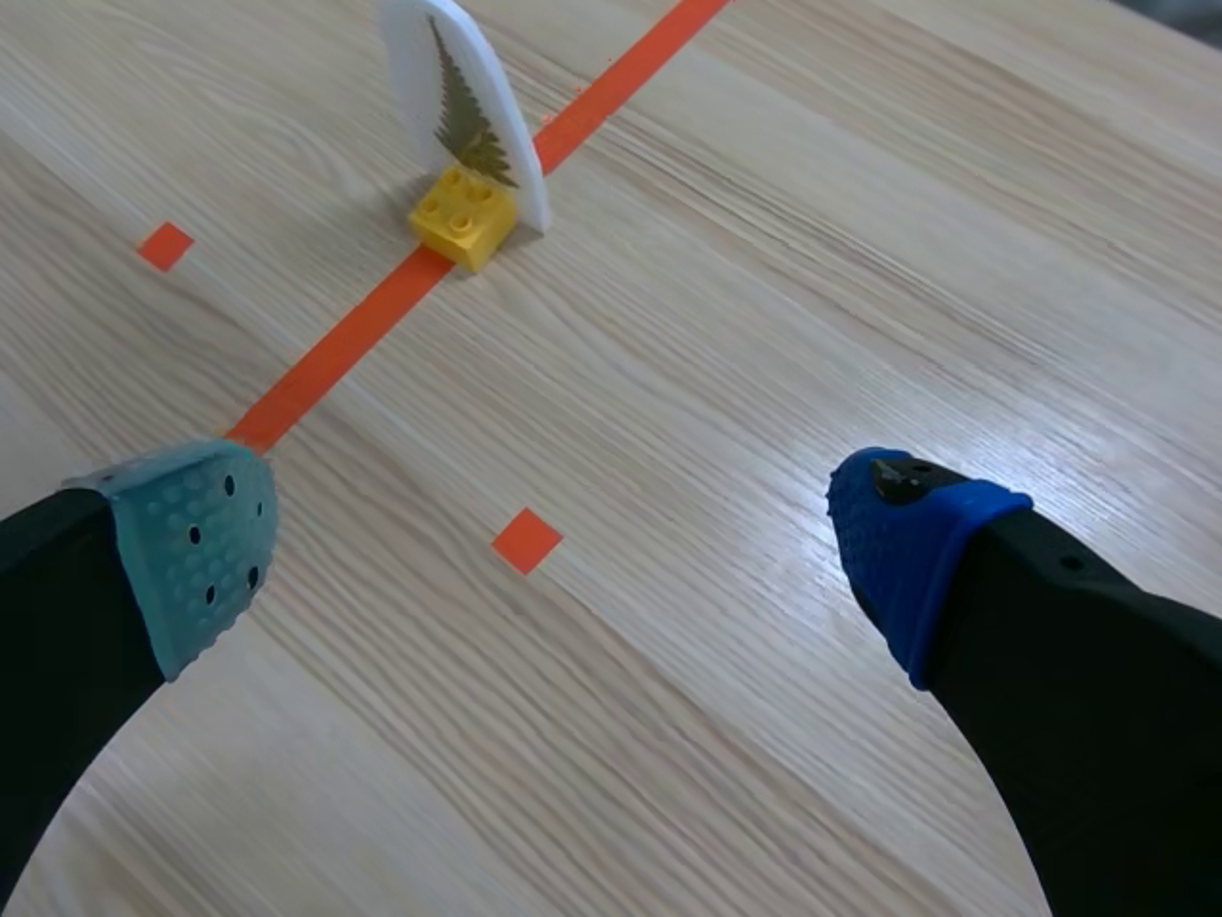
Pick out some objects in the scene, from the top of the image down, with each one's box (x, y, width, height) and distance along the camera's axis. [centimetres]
1. white board with tree: [382, 0, 168, 231], 27.3 cm
2. yellow toy brick: [409, 166, 108, 105], 30.7 cm

